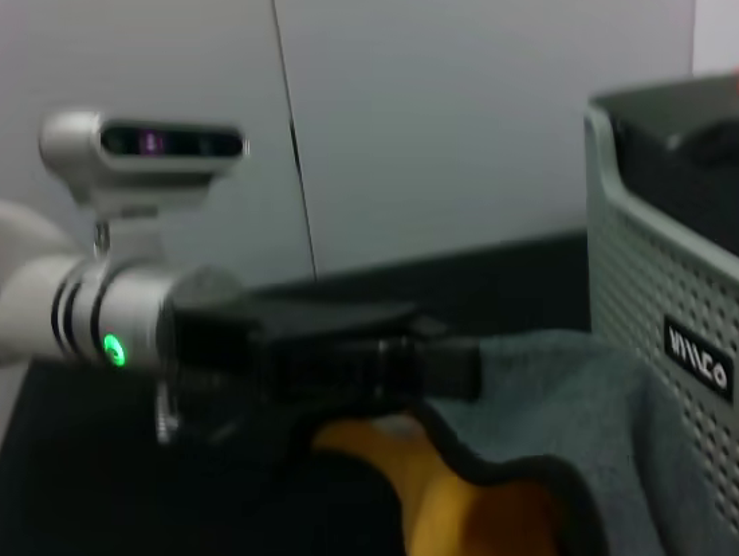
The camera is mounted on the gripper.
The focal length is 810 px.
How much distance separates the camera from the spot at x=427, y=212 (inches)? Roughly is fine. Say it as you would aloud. Thirty-one inches.
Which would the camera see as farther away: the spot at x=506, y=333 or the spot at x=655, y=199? The spot at x=506, y=333.
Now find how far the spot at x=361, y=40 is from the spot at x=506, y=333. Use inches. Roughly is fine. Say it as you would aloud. Eleven inches.
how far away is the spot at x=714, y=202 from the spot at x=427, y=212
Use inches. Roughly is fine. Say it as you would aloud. Seventeen inches.
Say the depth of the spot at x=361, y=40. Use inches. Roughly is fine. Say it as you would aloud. Twenty-eight inches.
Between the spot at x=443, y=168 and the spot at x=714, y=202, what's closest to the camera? The spot at x=714, y=202.
